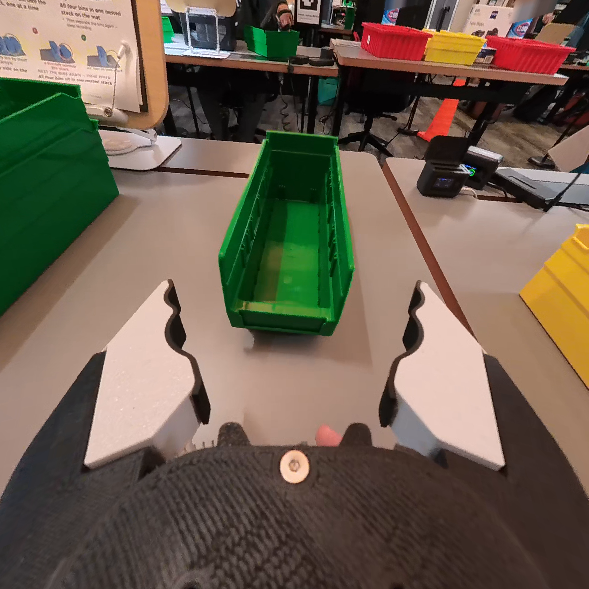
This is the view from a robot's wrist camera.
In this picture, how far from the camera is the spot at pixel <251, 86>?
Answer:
About 143.2 cm.
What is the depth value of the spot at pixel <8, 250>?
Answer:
That's 25.3 cm.
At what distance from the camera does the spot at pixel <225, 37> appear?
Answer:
The depth is 134.3 cm.
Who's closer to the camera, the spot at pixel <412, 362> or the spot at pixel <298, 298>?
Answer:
Going with the spot at pixel <412, 362>.
